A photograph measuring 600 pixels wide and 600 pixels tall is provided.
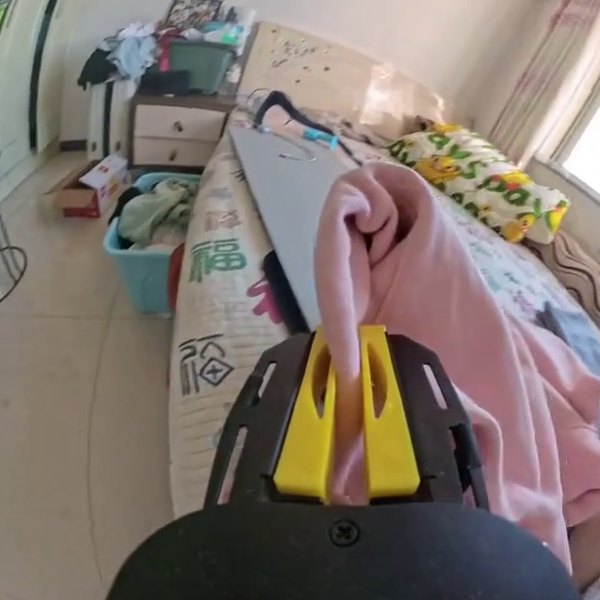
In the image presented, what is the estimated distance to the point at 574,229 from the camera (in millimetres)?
1444

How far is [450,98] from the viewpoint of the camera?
2.163 m

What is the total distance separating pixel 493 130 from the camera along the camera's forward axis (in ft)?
6.586

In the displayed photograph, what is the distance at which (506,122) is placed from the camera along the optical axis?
184.3cm

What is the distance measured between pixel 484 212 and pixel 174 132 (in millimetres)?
2067

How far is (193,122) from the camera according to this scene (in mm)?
1558

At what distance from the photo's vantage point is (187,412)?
291 mm

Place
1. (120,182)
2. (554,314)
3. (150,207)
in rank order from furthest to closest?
1. (120,182)
2. (150,207)
3. (554,314)

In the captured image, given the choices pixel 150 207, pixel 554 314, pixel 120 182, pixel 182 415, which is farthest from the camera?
pixel 120 182

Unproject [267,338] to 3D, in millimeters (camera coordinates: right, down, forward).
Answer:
(-43, 50, 359)

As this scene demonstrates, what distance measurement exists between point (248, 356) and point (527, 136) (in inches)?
114.43

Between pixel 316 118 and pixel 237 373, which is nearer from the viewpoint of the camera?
pixel 237 373

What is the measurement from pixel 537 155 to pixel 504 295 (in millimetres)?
2199

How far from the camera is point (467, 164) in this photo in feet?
5.032

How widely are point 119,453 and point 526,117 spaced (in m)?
3.505

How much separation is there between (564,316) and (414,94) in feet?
8.443

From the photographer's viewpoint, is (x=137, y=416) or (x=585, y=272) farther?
(x=585, y=272)

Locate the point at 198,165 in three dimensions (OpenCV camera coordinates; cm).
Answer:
(-74.0, -93.9, 176.7)

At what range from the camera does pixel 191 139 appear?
1633 millimetres

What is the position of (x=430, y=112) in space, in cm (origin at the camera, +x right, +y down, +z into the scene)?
(125.0, -198.6, 225.7)

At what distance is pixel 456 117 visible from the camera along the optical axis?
90.61 inches

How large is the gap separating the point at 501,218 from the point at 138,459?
208.2 centimetres
